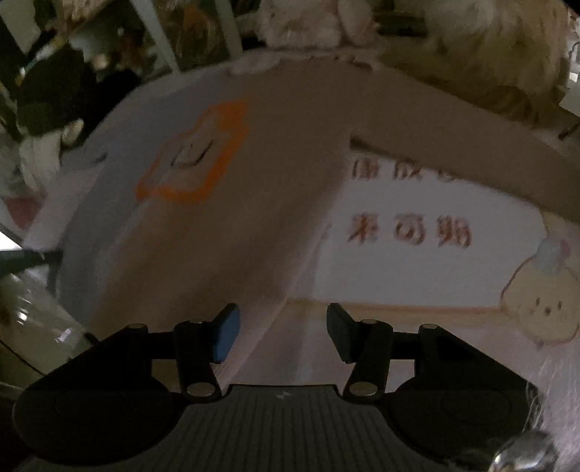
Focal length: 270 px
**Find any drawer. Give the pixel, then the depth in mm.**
no drawer in this image

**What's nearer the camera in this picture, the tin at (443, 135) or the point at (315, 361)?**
not in frame

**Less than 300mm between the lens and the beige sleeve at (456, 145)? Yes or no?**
yes

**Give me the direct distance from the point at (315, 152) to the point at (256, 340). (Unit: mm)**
180mm

